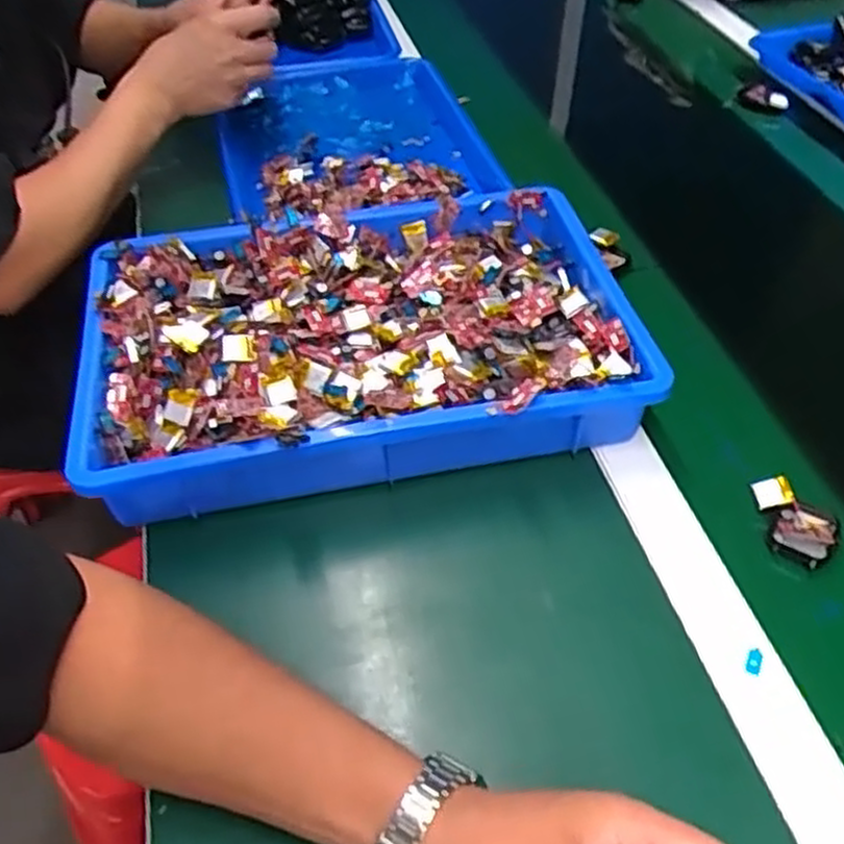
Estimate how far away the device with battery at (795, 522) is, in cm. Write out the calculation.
Endpoints: (750, 487), (832, 555)
True size ≈ 6.7 cm
Size in the image = √((832 − 750)² + (555 − 487)²) = 107 px
Focal length ≈ 820 px
Distance from the camera = focal length × true size / size in the image = 820 × 6.7 / 107 = 51.3 cm
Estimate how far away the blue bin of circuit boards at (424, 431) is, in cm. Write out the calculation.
Endpoints: (66, 446), (671, 369)
True size ≈ 43.2 cm
Size in the image = √((671 − 66)² + (446 − 369)²) = 610 px
Distance from the camera = focal length × true size / size in the image = 820 × 43.2 / 610 = 58.1 cm
